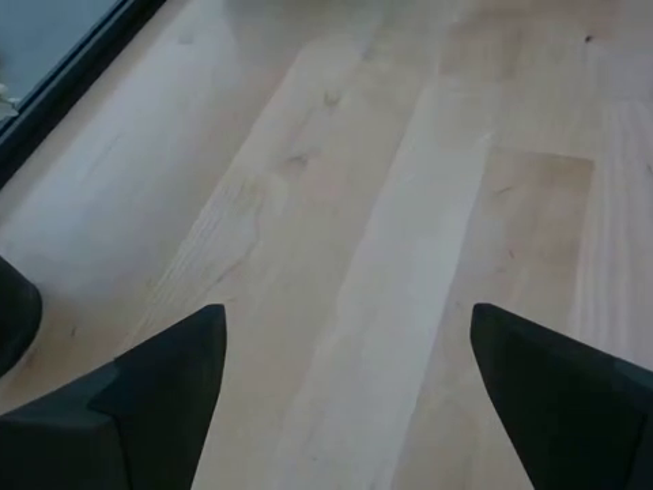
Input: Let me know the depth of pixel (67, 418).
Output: ~55mm.
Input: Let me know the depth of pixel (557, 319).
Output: ~181mm.
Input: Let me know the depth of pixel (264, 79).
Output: ~299mm.
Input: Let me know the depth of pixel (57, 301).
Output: ~233mm.
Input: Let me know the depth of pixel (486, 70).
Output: ~263mm.
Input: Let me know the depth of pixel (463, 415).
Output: ~168mm.
